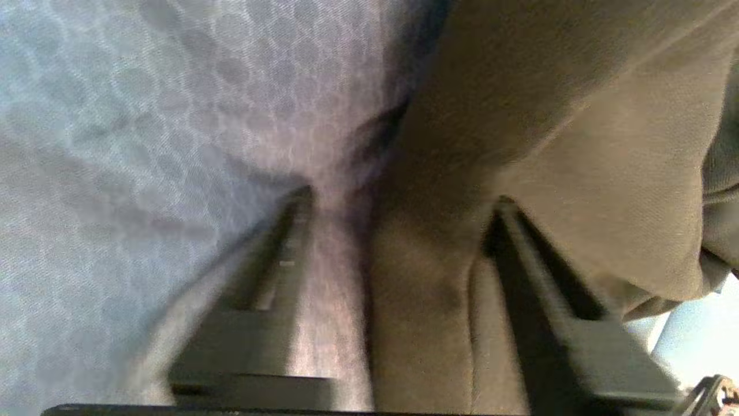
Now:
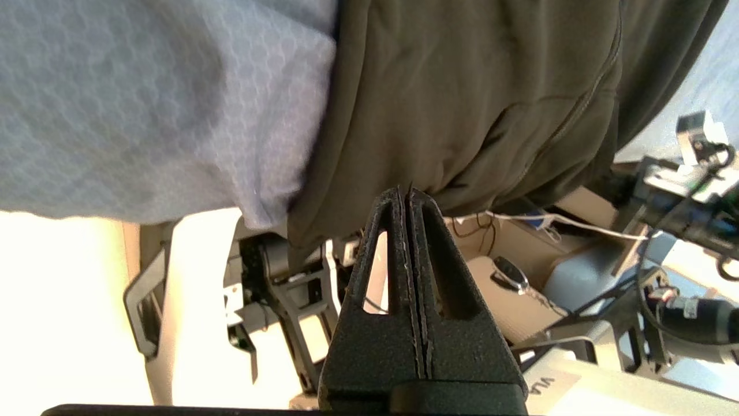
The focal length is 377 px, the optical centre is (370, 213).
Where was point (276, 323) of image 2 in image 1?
out of view
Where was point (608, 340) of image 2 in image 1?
out of view
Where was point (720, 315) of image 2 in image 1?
out of view
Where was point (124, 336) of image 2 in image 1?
out of view
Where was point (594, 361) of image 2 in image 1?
out of view
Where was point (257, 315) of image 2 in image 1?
out of view
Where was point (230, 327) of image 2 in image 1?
out of view
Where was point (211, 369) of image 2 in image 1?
out of view
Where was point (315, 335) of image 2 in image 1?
out of view
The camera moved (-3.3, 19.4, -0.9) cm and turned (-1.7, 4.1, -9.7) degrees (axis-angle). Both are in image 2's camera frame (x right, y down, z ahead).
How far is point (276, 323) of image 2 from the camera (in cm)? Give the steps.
In image 1: out of view, so can't triangulate
Estimated depth: about 83.8 cm
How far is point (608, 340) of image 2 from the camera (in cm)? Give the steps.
In image 1: out of view, so can't triangulate
Estimated depth: about 45.2 cm
